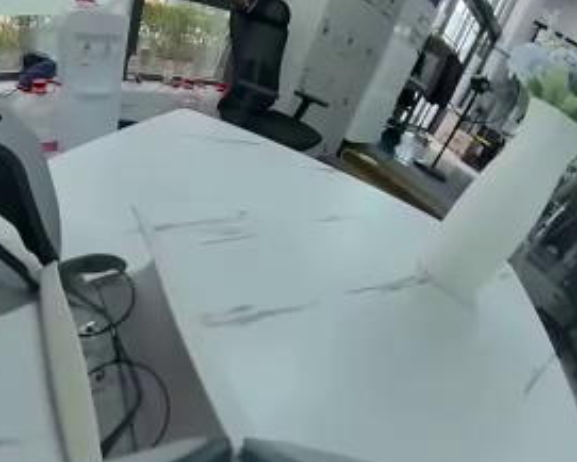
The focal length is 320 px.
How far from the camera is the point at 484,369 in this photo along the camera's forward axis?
0.959 ft

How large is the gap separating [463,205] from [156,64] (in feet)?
8.515

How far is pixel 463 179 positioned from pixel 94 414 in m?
4.856

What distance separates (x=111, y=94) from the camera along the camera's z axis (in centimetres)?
155.7

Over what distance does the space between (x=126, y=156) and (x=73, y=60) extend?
4.833ft

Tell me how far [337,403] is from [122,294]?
16.9 cm

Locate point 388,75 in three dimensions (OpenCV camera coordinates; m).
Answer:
(0.957, -1.474, 2.947)

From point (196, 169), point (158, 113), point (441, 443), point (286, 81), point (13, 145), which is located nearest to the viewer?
point (13, 145)

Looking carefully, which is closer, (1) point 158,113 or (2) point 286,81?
(1) point 158,113

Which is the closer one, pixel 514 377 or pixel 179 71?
pixel 514 377

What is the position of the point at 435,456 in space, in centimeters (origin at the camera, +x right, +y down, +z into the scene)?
(11.2, 15.6, 18.8)

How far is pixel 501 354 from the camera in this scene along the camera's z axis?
1.073 feet

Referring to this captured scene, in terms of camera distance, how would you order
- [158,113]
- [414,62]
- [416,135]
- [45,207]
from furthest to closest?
1. [416,135]
2. [414,62]
3. [158,113]
4. [45,207]

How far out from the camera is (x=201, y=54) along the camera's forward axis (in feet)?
8.194

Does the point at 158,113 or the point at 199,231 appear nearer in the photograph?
the point at 199,231

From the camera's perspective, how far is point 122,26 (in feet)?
4.525

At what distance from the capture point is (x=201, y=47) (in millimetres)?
2465

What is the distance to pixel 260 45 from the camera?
1.891 metres

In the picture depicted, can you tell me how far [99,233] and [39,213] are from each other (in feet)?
0.250

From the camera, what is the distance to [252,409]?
171mm

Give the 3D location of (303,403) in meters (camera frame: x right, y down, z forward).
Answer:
(0.012, 0.110, 0.188)

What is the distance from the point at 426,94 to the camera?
3.739 meters

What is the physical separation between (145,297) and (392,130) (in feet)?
13.872
